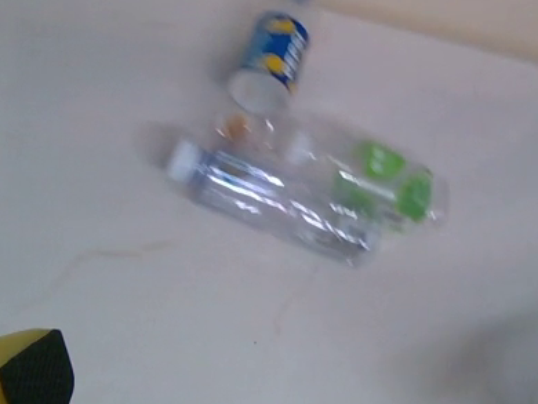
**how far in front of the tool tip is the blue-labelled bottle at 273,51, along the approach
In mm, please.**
Around 400 mm forward.

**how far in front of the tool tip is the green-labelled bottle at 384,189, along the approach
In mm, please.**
Around 348 mm forward.

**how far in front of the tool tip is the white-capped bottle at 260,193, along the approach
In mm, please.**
Around 339 mm forward.

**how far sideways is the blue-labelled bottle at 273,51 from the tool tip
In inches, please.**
About 2.1 in to the left.

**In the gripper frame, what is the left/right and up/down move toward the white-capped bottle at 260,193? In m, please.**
In the end effector's frame, pointing the fingers straight at the white-capped bottle at 260,193 calls for a shift of 0.064 m to the left and 0.163 m down.

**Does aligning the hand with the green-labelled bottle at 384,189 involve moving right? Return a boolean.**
True

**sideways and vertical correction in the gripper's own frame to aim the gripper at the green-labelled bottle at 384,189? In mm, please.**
Move the gripper 44 mm to the right and 163 mm down.

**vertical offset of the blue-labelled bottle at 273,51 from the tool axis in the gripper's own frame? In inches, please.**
For the arm to point straight at the blue-labelled bottle at 273,51, its up/down shift in the gripper frame is 2.1 in down.

